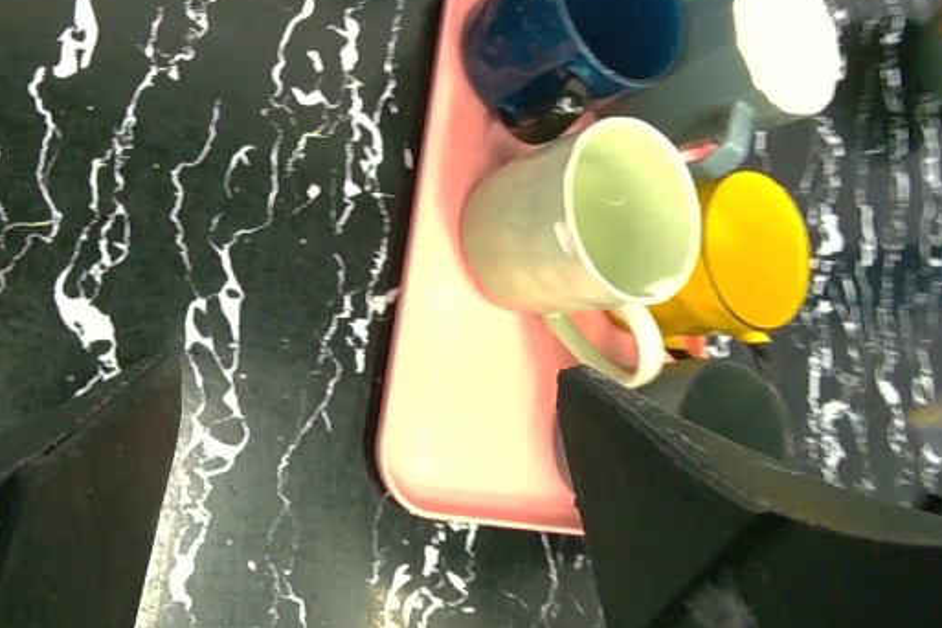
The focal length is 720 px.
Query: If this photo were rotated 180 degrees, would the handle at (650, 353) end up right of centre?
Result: no
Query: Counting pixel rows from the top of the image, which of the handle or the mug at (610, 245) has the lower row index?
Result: the mug
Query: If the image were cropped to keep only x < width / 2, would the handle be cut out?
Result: yes
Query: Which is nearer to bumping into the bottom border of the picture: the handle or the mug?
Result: the handle
